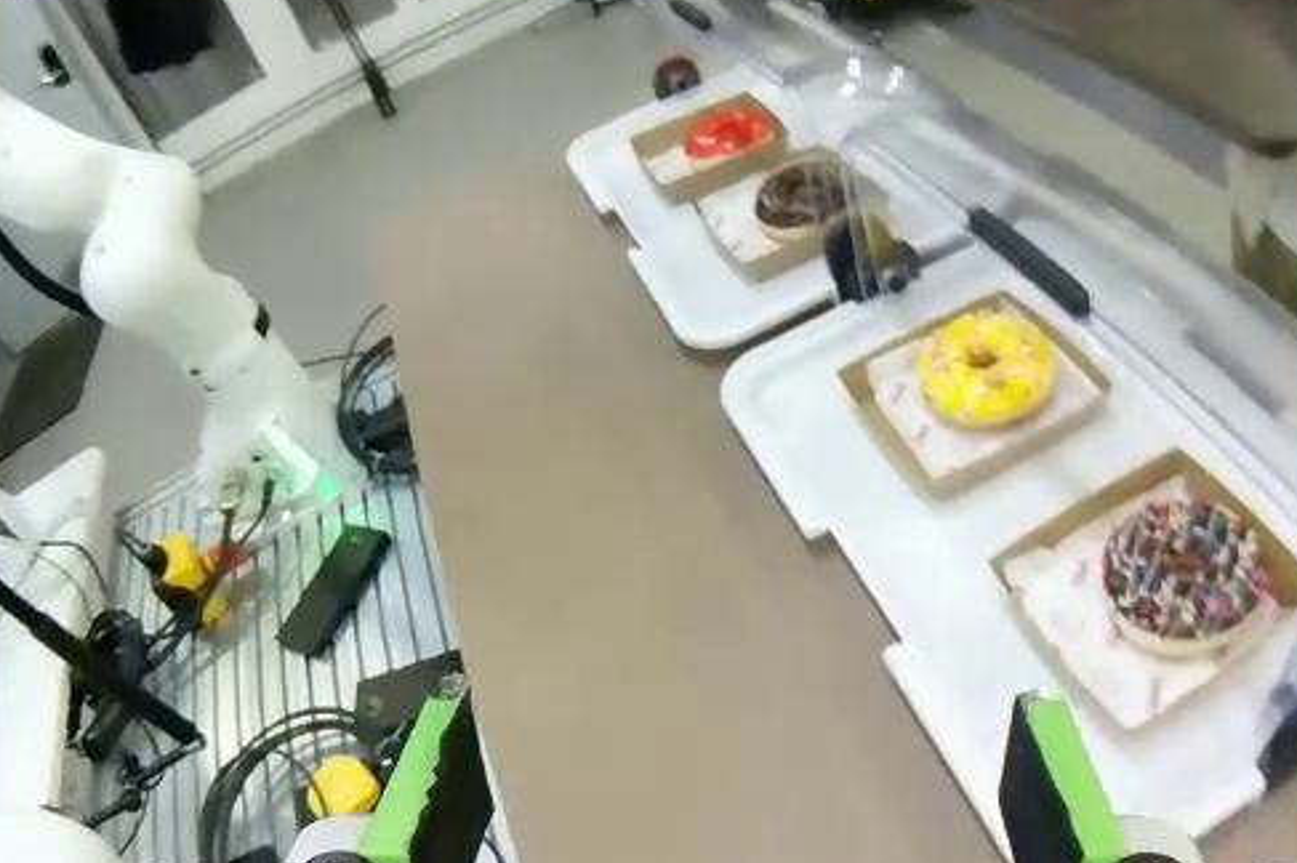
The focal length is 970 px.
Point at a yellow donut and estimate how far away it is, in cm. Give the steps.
Location: (992, 363)
Edges: (920, 370), (1055, 370)
Size in the image = 1055 - 920 = 135 px
Actual size ≈ 9.3 cm
Distance = focal length × actual size / size in the image = 970 × 9.3 / 135 = 66.8 cm
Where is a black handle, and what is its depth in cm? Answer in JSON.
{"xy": [1021, 254], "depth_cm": 43.6}
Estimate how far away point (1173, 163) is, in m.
2.142
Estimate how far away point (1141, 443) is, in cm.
57.2
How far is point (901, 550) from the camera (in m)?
0.580
